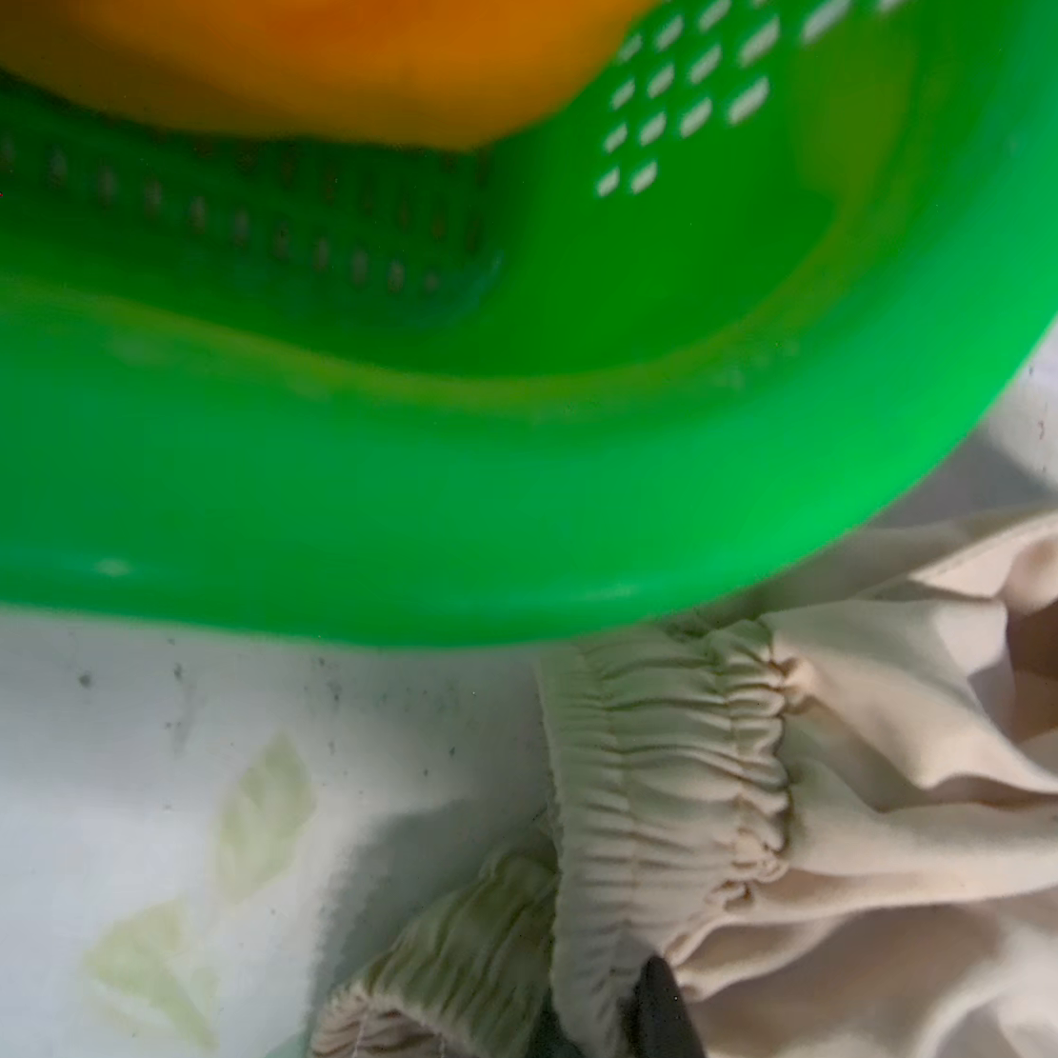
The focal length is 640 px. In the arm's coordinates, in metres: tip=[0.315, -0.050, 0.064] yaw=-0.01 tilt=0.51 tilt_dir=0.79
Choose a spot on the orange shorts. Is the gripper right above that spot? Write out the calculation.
Orange shorts: pixel (212, 50)
Going straight down, the gripper lands at: (516, 830)
Gap right in the image ≈ -0.046 m
Gap up in the image ≈ 0.119 m
Image right, in the arm's axes = (cos(yaw), sin(yaw)) = (cos(-0.01), sin(-0.01)) = (1.000, -0.010)
Image up, in the arm's axes = (-sin(yaw), cos(yaw)) = (0.010, 1.000)
Move = gap right * image right + gap up * image up = -0.046 * (1.000, -0.010) + 0.119 * (0.010, 1.000) = (-0.045, 0.119) m
New position = tip + move = (0.315, -0.050) + (-0.045, 0.119) = (0.270, 0.069) m
Length of the move = sqrt((-0.045)^2 + 0.119^2) = 0.127 m
Lined up (within 0.02 m)? 0.127 >= 0.02, so no
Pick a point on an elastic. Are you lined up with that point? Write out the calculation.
Elastic: pixel (667, 781)
Going straight down, the gripper lands at: (516, 830)
Gap right in the image ≈ 0.014 m
Gap up in the image ≈ 0.023 m
Image right, in the arm's axes = (cos(yaw), sin(yaw)) = (cos(-0.01), sin(-0.01)) = (1.000, -0.010)
Image up, in the arm's axes = (-sin(yaw), cos(yaw)) = (0.010, 1.000)
Move = gap right * image right + gap up * image up = 0.014 * (1.000, -0.010) + 0.023 * (0.010, 1.000) = (0.014, 0.023) m
New position = tip + move = (0.315, -0.050) + (0.014, 0.023) = (0.329, -0.027) m
Length of the move = sqrt(0.014^2 + 0.023^2) = 0.027 m
Lined up (within 0.02 m)? 0.027 >= 0.02, so no
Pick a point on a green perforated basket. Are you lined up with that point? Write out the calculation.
Green perforated basket: pixel (409, 466)
Going straight down, the gripper lands at: (516, 830)
Gap right in the image ≈ -0.029 m
Gap up in the image ≈ 0.065 m
Image right, in the arm's axes = (cos(yaw), sin(yaw)) = (cos(-0.01), sin(-0.01)) = (1.000, -0.010)
Image up, in the arm's axes = (-sin(yaw), cos(yaw)) = (0.010, 1.000)
Move = gap right * image right + gap up * image up = -0.029 * (1.000, -0.010) + 0.065 * (0.010, 1.000) = (-0.028, 0.065) m
New position = tip + move = (0.315, -0.050) + (-0.028, 0.065) = (0.287, 0.015) m
Length of the move = sqrt((-0.028)^2 + 0.065^2) = 0.071 m
Lined up (within 0.02 m)? 0.071 >= 0.02, so no
